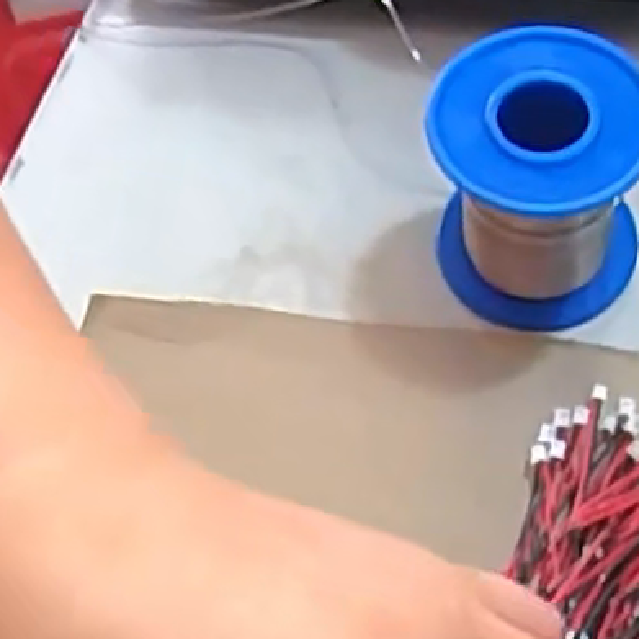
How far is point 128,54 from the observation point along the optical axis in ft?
1.246

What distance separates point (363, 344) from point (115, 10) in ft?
0.474

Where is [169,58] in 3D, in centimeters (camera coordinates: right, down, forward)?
(-4.6, -8.1, 37.8)

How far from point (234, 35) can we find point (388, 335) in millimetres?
117

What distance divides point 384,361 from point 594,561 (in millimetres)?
77

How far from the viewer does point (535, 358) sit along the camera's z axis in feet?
1.021

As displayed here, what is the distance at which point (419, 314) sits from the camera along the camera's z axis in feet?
1.054

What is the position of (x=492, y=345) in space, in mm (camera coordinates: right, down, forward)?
(45, 7, 315)

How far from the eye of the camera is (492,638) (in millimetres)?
216

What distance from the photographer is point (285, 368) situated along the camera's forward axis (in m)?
0.321

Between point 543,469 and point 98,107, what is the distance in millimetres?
177

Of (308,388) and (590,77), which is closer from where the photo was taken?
(590,77)

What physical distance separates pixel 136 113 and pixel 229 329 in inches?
3.34

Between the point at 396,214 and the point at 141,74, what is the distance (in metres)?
0.098

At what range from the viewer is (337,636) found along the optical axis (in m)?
0.198

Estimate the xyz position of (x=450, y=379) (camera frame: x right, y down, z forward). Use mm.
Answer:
(34, 16, 311)

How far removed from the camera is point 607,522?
0.908 feet

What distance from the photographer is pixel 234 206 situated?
35.5 centimetres

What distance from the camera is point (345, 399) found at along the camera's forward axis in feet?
1.029
